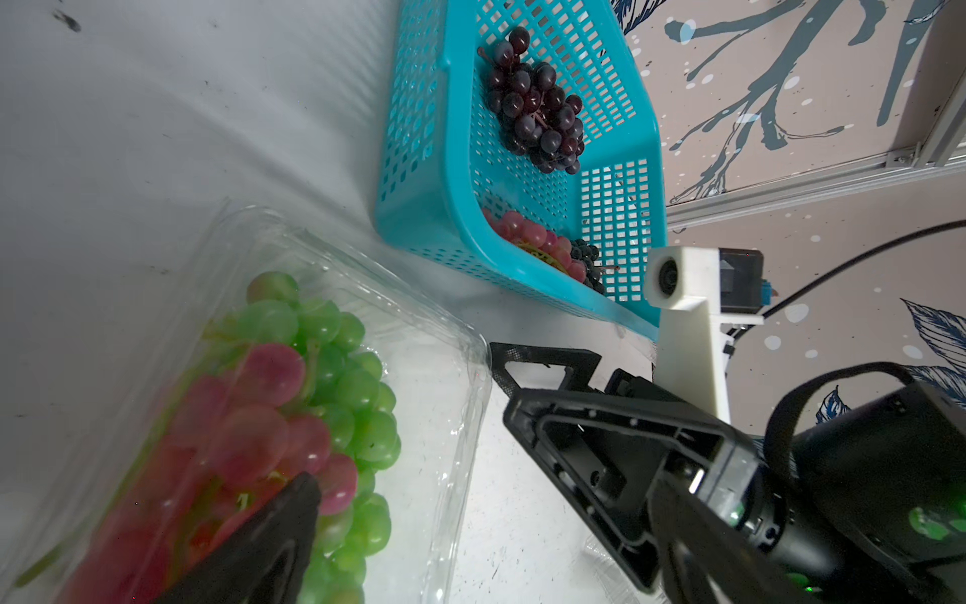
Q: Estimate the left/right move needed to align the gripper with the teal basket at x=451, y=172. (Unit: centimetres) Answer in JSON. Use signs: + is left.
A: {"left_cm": 1.0}
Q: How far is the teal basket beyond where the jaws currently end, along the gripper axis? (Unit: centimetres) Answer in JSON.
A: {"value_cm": 5.9}
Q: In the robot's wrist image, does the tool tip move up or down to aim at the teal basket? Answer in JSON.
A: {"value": "up"}
